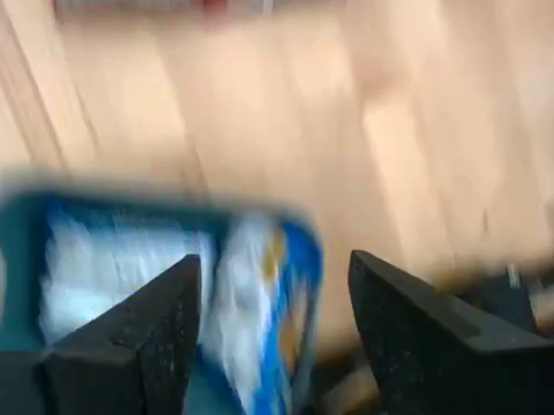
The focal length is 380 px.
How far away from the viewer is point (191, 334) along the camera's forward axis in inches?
3.26

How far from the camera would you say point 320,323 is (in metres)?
0.32

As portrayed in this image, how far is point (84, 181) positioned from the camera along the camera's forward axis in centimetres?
27.1

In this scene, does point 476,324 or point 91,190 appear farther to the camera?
point 91,190

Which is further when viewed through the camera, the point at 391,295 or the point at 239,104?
the point at 239,104

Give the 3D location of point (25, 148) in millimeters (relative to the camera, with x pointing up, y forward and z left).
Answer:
(44, 261, 187)

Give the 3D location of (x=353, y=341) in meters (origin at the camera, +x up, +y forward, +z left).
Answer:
(-0.114, 0.326, -0.064)

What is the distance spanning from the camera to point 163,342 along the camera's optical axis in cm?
6.3

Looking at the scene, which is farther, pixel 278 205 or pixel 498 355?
pixel 278 205

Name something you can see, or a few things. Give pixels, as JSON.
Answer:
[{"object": "blue-and-white packet", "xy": [217, 301]}]

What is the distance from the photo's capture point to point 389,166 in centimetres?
32.1

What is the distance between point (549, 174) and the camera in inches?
13.90

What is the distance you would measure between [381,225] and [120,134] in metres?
0.22

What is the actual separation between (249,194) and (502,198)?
22.2 cm

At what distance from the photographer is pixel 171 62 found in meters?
0.28

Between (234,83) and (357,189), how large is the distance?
0.428ft

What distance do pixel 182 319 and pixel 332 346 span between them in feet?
0.90

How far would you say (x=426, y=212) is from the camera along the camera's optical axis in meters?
0.33
